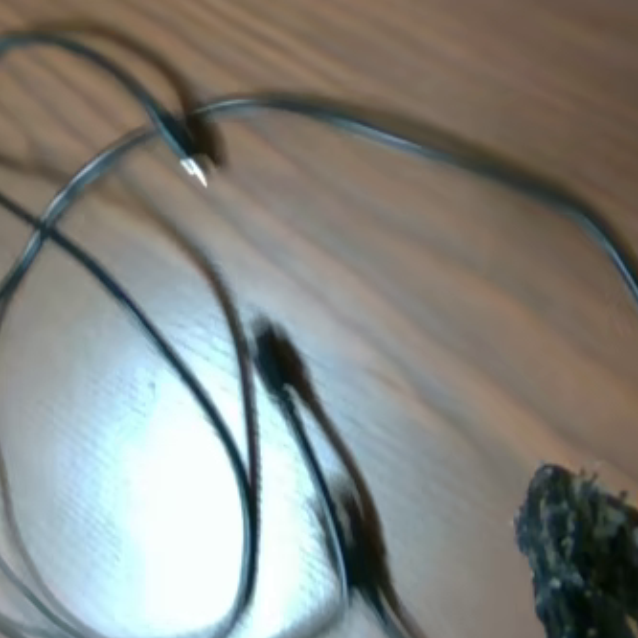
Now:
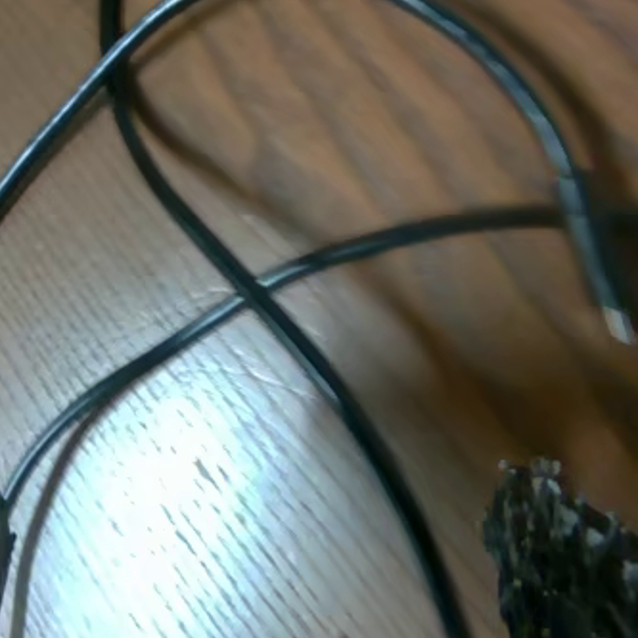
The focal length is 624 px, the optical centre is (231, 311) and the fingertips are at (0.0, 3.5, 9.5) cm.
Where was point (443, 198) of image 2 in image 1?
[116, 134]
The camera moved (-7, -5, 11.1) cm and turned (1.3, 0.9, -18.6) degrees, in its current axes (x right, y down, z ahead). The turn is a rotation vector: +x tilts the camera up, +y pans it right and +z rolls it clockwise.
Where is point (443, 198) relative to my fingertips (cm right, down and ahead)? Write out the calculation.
Match in image 1: (116, 134)
Lens distortion: small
With the camera's turn undone = (116, 134) rotated by (-1.3, -0.9, 18.6) degrees = (167, 120)
Disparity in x = 167 − 443 = -276 px
Pixels from centre = 167 − 231 = -64 px
Depth = (focal length × move right − pixels from centre × move ahead) / disparity = (624 × (-7) − (-64) × 11.1) / (-276) = (-4368 − (-710.4)) / (-276) = -3657.6 / (-276) = 13.3 cm
Right of the camera = (x − centre x) × depth / focal length = (443 − 231) × 13.3 / 624 = 4.5 cm
Down from the camera = (y − centre y) × depth / focal length = (198 − 311) × 13.3 / 624 = -2.4 cm
Offset = (right, down, depth) − fingertips = (4.5, -2.4, 13.3) − (0.0, 3.5, 9.5) = (4.5, -5.9, 3.8) cm
Would closing now pinch that exact spot? no
